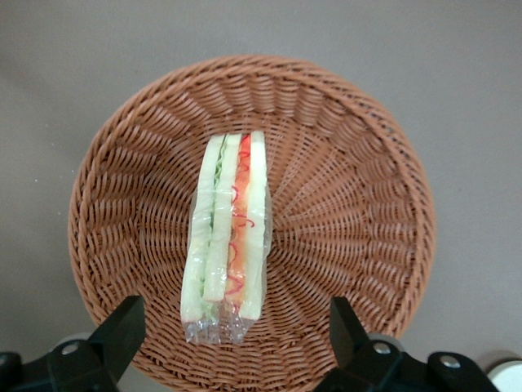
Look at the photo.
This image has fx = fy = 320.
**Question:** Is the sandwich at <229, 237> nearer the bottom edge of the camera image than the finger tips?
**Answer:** no

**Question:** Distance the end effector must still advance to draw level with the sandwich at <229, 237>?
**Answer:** around 4.5 centimetres

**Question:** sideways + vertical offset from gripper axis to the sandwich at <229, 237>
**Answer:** left 0.9 centimetres, up 2.2 centimetres

